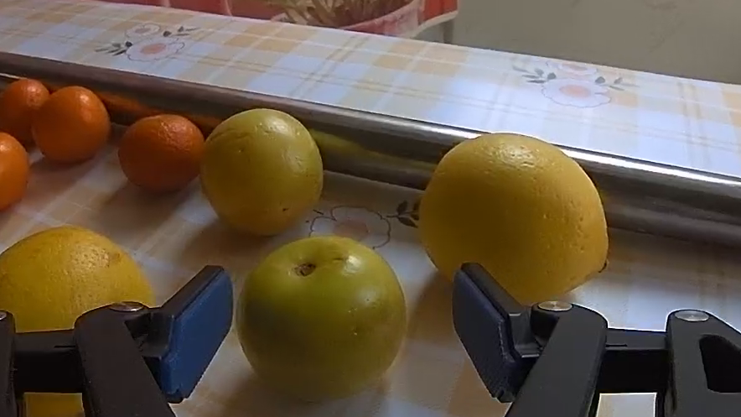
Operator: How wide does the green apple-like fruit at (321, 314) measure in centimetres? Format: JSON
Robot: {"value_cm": 4.6}
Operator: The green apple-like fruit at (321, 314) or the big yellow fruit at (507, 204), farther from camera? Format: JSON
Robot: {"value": "big yellow fruit"}
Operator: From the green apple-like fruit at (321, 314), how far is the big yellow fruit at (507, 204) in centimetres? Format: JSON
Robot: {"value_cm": 6.4}
